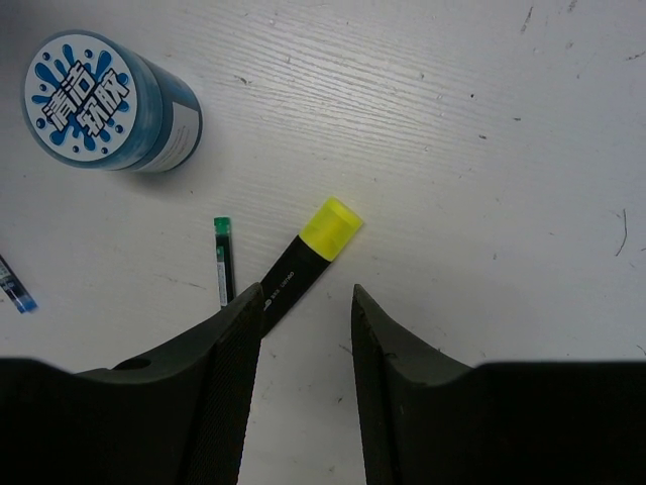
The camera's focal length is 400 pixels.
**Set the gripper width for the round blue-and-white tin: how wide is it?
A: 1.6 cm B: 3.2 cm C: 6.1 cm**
C: 6.1 cm

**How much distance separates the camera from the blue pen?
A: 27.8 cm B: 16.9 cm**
A: 27.8 cm

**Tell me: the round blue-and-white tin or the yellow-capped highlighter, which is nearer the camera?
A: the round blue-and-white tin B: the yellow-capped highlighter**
A: the round blue-and-white tin

